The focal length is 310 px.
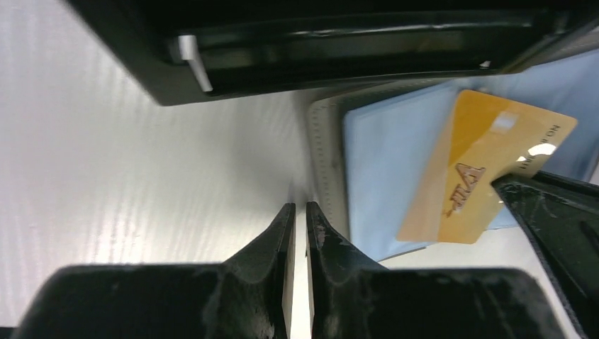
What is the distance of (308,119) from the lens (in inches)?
5.08

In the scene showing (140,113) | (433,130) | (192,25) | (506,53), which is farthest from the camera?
(433,130)

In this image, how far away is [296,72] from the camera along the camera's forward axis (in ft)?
0.283

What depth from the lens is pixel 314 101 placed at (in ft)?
0.413

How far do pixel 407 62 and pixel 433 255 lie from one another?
13.6cm

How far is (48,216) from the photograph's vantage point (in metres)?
0.129

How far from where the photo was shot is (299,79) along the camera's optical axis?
88mm

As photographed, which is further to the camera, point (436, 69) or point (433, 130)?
point (433, 130)

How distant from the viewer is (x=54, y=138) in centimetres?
11.5

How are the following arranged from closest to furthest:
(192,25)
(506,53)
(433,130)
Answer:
(192,25) < (506,53) < (433,130)

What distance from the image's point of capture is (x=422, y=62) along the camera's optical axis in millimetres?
91

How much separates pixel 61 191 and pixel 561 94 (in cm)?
22.7

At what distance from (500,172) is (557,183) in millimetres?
24

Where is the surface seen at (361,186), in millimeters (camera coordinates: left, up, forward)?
(-30, -8, 146)

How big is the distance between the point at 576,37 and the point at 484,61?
0.022m

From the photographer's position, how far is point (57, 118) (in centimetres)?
11.2

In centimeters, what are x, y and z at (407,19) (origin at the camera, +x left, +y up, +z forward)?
(-2.7, 3.7, 7.5)

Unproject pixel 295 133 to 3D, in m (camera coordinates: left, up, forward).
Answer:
(0.002, 0.015, 0.131)

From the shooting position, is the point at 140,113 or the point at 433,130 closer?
the point at 140,113

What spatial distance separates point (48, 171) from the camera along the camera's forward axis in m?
0.121

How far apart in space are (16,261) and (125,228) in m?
0.049

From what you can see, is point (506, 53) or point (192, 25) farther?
point (506, 53)

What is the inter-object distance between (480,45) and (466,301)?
8.1 cm
